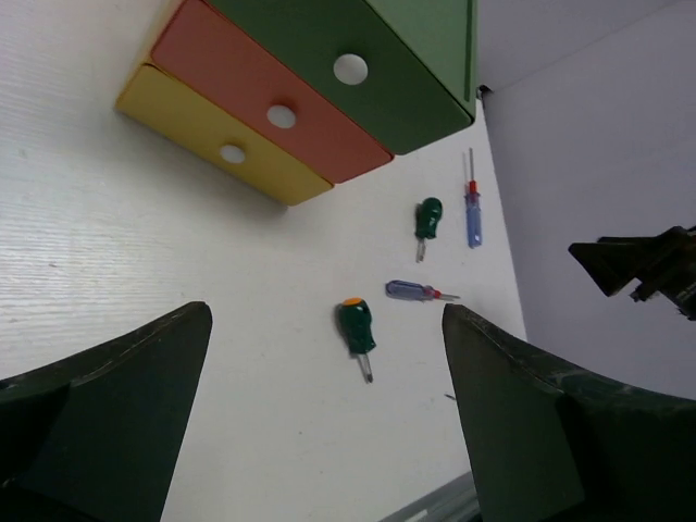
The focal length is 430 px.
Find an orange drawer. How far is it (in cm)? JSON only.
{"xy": [201, 48], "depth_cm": 28.0}
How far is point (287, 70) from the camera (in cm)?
28.7
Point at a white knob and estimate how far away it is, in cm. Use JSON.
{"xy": [349, 65], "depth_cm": 27.0}
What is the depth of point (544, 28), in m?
0.767
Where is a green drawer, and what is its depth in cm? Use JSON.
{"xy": [402, 103], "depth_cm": 30.1}
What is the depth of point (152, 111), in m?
0.345
